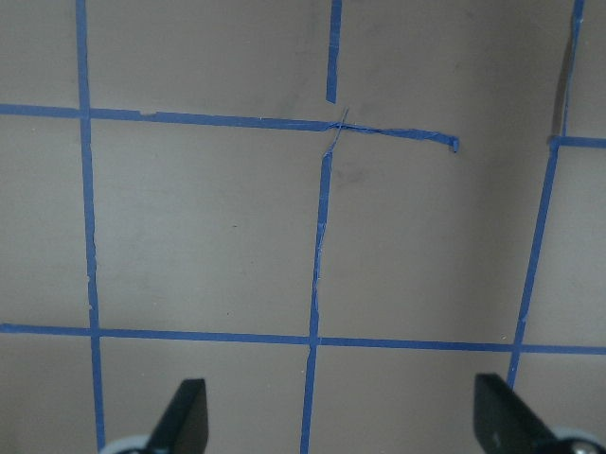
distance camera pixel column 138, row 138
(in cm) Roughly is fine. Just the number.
44
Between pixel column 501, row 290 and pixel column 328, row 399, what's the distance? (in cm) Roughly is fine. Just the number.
24
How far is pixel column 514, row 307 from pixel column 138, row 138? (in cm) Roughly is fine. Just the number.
45
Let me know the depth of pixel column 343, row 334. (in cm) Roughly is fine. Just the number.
50
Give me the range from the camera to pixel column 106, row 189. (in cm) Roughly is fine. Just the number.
45
